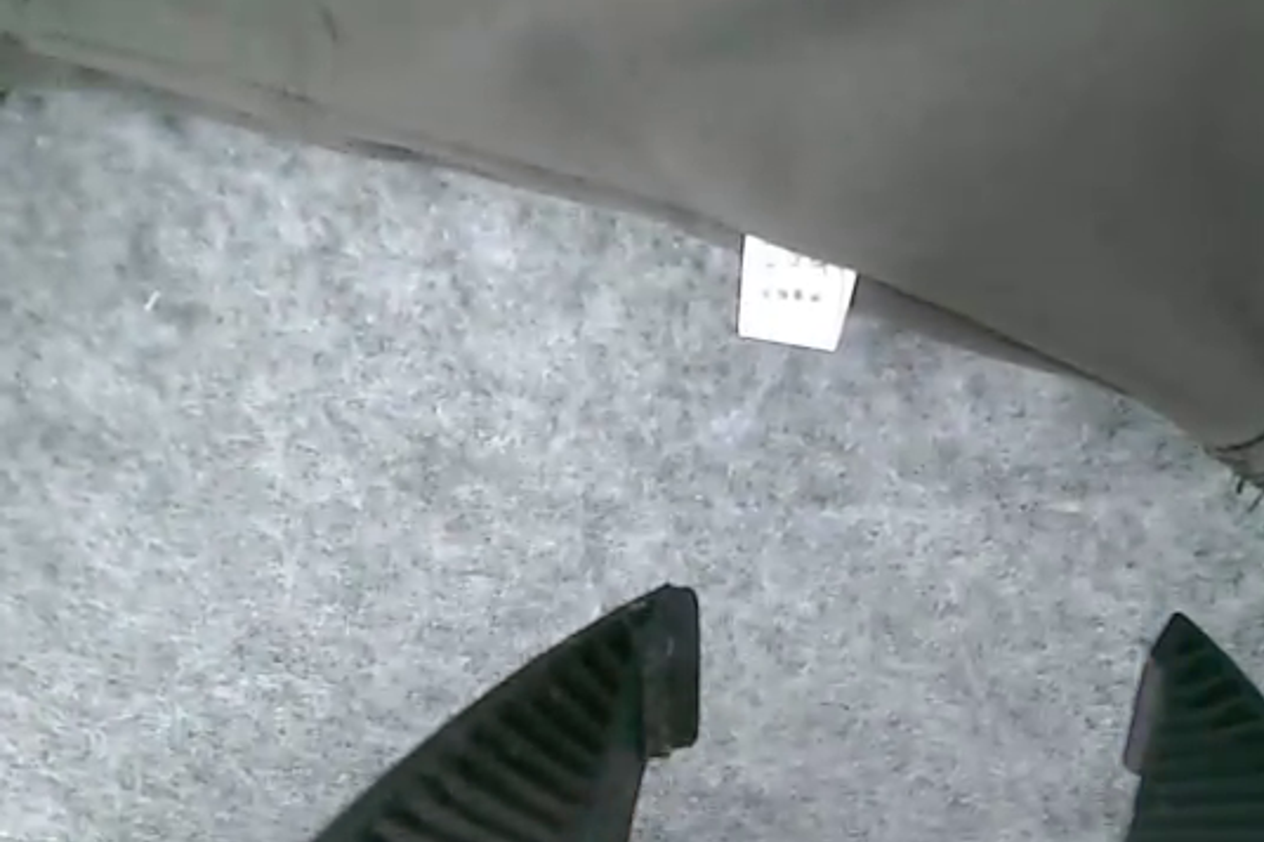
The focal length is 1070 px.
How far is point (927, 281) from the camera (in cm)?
15.3
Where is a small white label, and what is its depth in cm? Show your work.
Pixel: (795, 291)
Edges: (739, 286), (849, 303)
Span in the image = sqrt((849 - 739)^2 + (303 - 286)^2) = 111 px
Real span: about 1.6 cm
Depth = focal length * real span / span in the image = 1070 * 1.6 / 111 = 15.4 cm
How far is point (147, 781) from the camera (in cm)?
22.0
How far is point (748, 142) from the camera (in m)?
0.15
